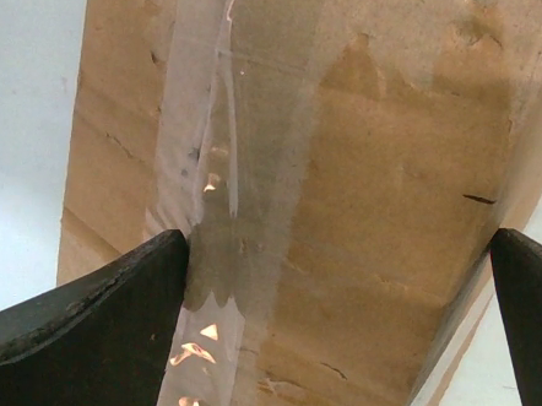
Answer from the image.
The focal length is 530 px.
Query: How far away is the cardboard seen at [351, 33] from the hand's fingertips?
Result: Approximately 2.4 in
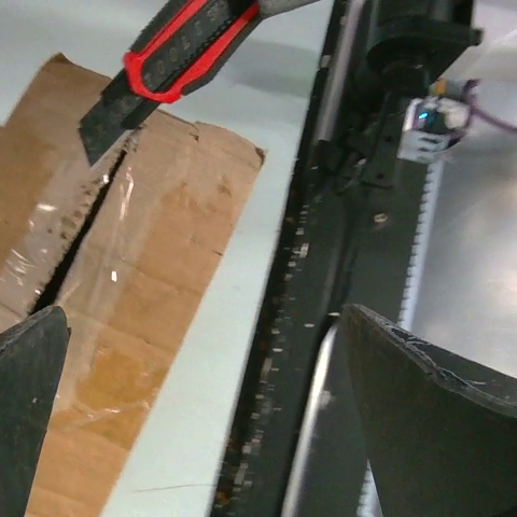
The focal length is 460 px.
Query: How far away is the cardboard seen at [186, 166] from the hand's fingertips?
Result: Approximately 4.4 in
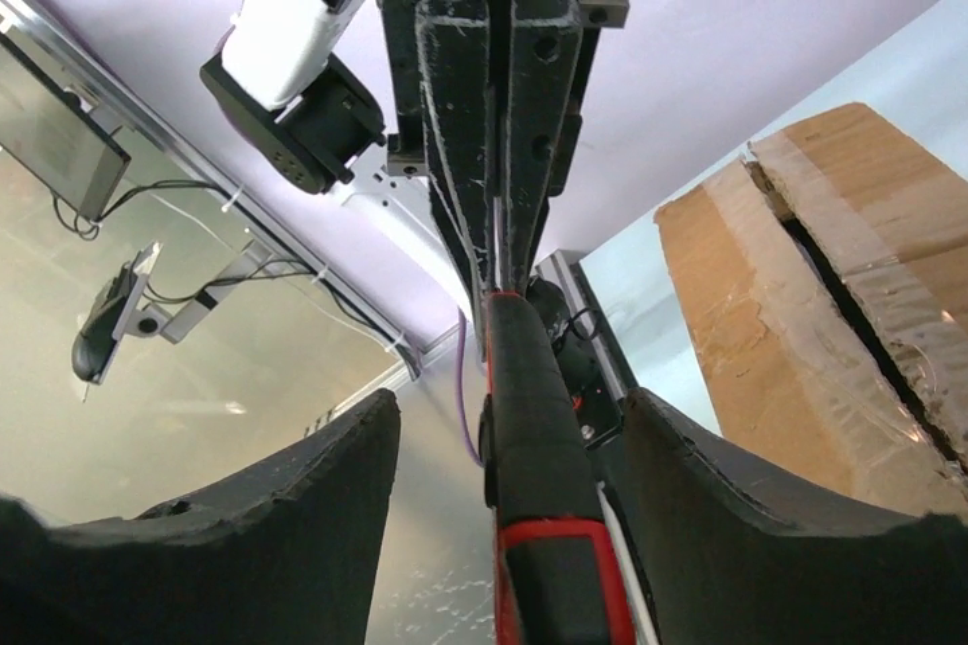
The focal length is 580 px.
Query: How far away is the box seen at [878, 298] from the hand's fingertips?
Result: Approximately 6.5 in
